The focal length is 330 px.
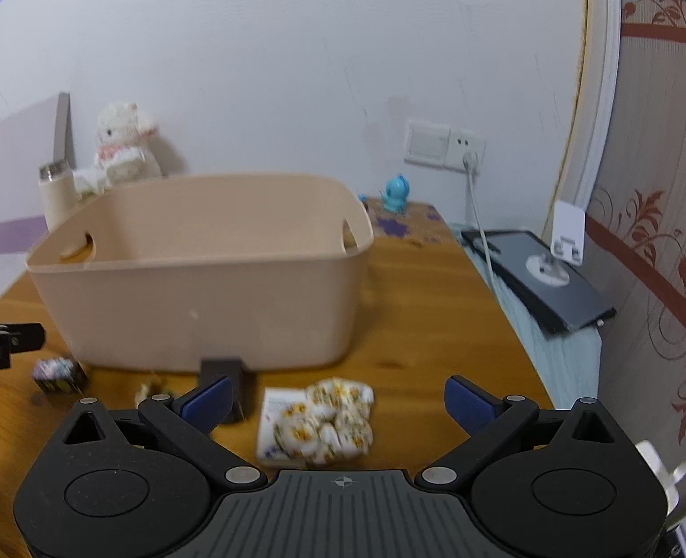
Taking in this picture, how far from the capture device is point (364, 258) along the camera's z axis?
0.742 feet

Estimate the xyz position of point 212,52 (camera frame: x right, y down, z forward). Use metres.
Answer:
(-0.250, -0.446, 0.502)

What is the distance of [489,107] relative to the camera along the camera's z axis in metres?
0.578

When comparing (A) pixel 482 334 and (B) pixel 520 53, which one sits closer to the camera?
(A) pixel 482 334

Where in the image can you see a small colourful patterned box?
[59, 375]

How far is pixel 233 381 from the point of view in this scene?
0.731ft

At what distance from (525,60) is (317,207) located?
0.579 metres

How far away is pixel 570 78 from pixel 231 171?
788 millimetres

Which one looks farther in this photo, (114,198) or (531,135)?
(531,135)

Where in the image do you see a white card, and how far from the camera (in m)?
(274, 423), 0.214 m

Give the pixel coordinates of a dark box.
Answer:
(221, 370)

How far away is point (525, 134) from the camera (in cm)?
60.4

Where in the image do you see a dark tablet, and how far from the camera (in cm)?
[564,304], 48.2 cm

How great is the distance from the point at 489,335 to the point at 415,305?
92 millimetres

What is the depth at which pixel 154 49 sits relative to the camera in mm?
477

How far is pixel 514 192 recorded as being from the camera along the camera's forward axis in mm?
680

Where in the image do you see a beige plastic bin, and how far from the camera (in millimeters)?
(202, 272), 192 millimeters

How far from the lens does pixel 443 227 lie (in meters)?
0.586

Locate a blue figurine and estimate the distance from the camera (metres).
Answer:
(395,196), 0.604 metres

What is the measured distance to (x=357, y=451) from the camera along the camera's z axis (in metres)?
0.191

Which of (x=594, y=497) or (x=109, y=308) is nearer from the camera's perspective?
(x=594, y=497)

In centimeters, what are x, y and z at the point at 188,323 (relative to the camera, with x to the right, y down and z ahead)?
(-10.8, 3.0, 21.4)

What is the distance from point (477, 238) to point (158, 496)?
2.261ft
